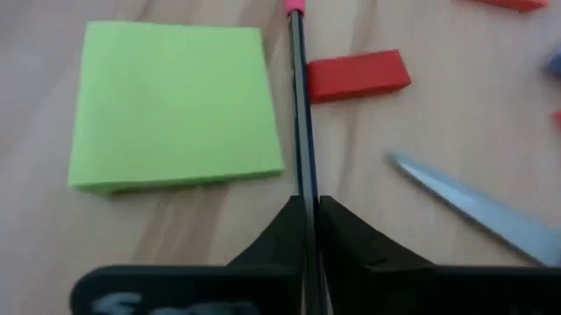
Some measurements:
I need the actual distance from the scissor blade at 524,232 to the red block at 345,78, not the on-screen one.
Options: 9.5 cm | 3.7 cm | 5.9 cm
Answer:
9.5 cm
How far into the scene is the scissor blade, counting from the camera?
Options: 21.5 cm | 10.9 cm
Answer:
10.9 cm
